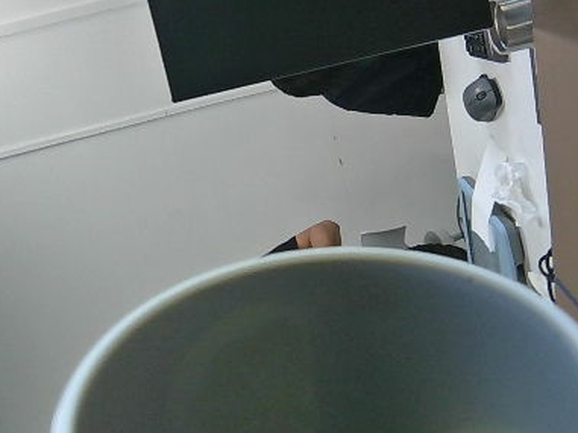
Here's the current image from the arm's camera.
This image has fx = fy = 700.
Range to the spot at [9, 195]?
Answer:
2.65 m
Could you figure out which of the spot at [518, 398] and the spot at [37, 301] is farther away?
Answer:
the spot at [37, 301]
am i right that the spot at [231, 409] is further from camera than the spot at [125, 181]
Yes or no?
Answer:
no
Give me the depth of the spot at [35, 29].
Answer:
2.44 m
